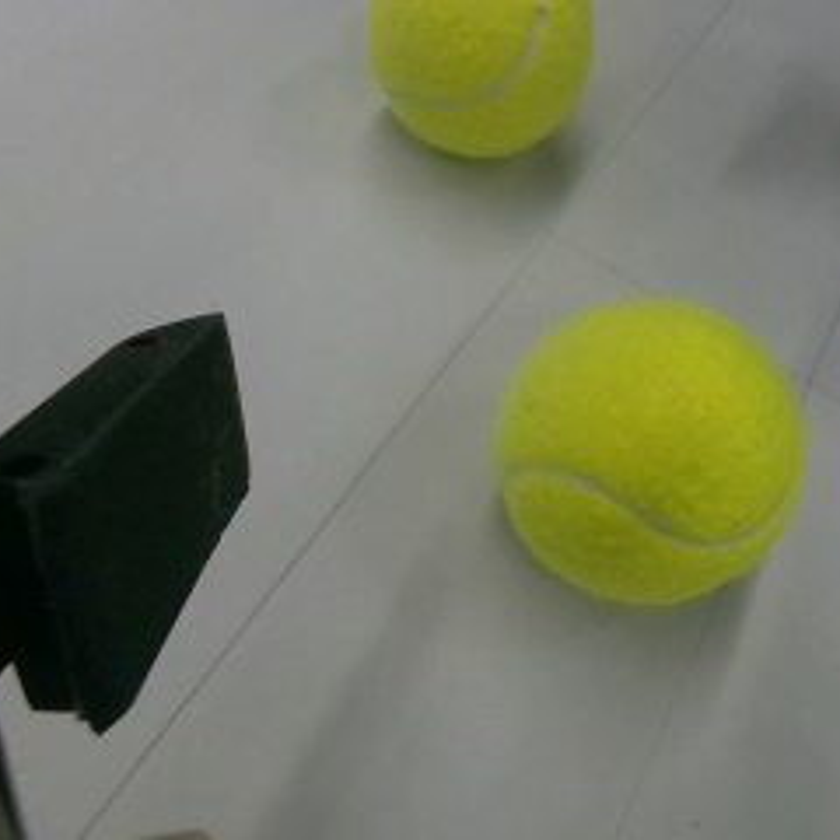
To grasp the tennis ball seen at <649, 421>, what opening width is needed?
6.1 cm
